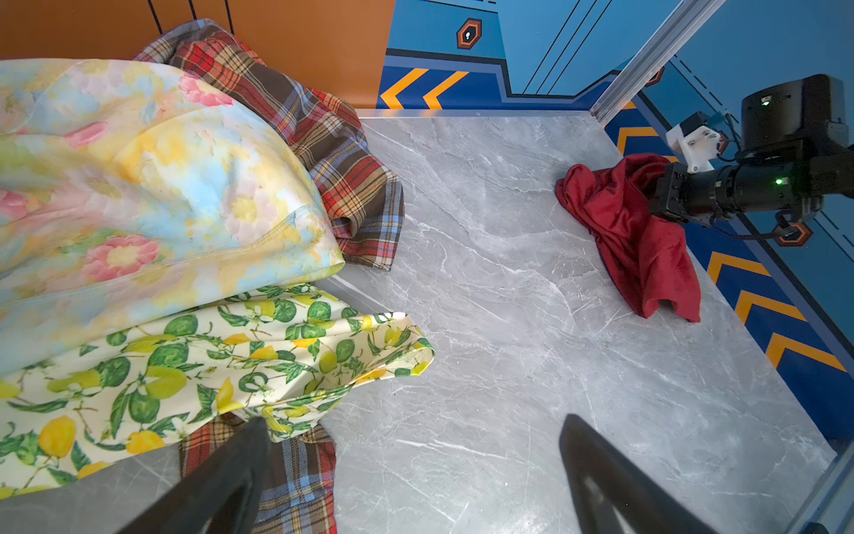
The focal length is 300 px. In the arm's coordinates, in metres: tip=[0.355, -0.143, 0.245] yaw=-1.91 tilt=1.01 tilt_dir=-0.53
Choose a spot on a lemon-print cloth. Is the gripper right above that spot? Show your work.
Lemon-print cloth: pixel (271, 353)
Going straight down, the gripper lands at: (344, 441)
Gap right in the picture ≈ -0.071 m
Gap up in the picture ≈ 0.061 m
Picture right, in the arm's axes = (cos(yaw), sin(yaw)) = (cos(-1.91), sin(-1.91)) = (-0.333, -0.943)
Picture up, in the arm's axes = (-sin(yaw), cos(yaw)) = (0.943, -0.333)
Move = gap right · picture right + gap up · picture up = -0.071 · (-0.333, -0.943) + 0.061 · (0.943, -0.333) = (0.081, 0.047) m
New position = tip + move = (0.355, -0.143) + (0.081, 0.047) = (0.436, -0.096) m
Length of the move = √(0.081² + 0.047²) = 0.094 m
Lined up (within 0.02 m)? 0.094 ≥ 0.02, so no
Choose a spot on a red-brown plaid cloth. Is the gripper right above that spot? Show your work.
Red-brown plaid cloth: pixel (316, 121)
Going straight down, the gripper lands at: (344, 441)
Gap right in the picture ≈ -0.077 m
Gap up in the picture ≈ 0.338 m
Picture right, in the arm's axes = (cos(yaw), sin(yaw)) = (cos(-1.91), sin(-1.91)) = (-0.333, -0.943)
Picture up, in the arm's axes = (-sin(yaw), cos(yaw)) = (0.943, -0.333)
Move = gap right · picture right + gap up · picture up = -0.077 · (-0.333, -0.943) + 0.338 · (0.943, -0.333) = (0.344, -0.040) m
New position = tip + move = (0.355, -0.143) + (0.344, -0.040) = (0.699, -0.183) m
Length of the move = √(0.344² + (-0.040)²) = 0.346 m
Lined up (within 0.02 m)? 0.346 ≥ 0.02, so no
